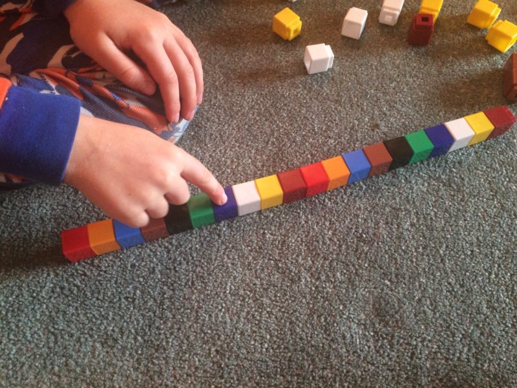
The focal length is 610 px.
In camera coordinates, the red cube @ (76, 244) has a depth of 0.460 metres.
The span of the red cube @ (76, 244) from edge to edge is 0.021 metres.
In reality, the green cube @ (201, 211) is 0.019 metres wide.
A grasp on the yellow cube @ (269, 191) requires a jaw opening of about 0.018 metres.
